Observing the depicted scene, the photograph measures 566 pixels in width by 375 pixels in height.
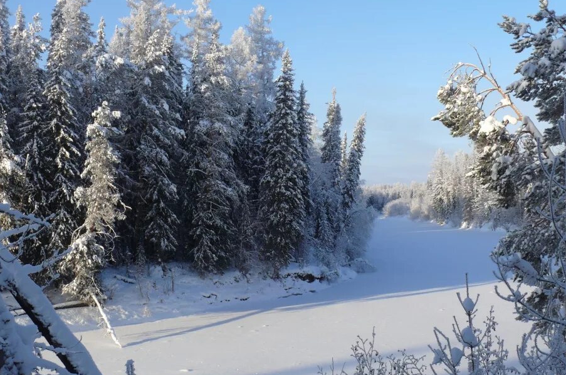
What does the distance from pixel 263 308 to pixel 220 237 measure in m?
4.59

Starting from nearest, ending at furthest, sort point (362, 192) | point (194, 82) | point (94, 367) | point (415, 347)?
point (94, 367), point (415, 347), point (194, 82), point (362, 192)

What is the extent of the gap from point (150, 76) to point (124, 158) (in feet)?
14.8

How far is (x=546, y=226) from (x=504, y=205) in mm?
716

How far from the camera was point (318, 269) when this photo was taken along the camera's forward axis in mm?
27605

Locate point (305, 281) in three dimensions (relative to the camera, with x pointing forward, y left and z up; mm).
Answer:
(26335, -1457, -6071)

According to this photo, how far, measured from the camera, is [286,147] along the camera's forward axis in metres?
23.8

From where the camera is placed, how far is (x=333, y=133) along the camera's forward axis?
35.2 meters

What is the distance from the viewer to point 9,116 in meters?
19.7

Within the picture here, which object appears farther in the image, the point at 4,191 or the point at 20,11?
the point at 20,11

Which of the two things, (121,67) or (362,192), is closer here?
(121,67)

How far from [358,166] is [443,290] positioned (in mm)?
14484

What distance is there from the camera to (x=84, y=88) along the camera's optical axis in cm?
2192

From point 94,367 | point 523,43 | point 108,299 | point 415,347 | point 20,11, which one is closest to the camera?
point 94,367

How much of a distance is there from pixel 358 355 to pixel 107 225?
13.7m

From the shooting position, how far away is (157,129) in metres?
20.1

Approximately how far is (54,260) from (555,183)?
2.97 meters

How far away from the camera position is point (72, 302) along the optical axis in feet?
59.7

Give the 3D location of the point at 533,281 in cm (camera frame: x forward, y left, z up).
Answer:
(457, -282, -106)

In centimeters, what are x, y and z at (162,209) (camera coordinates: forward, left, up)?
(2059, 607, -110)

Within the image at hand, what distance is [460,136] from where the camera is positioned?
6.98 meters

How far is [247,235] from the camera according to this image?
80.4 ft

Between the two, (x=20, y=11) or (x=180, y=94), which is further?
(x=20, y=11)
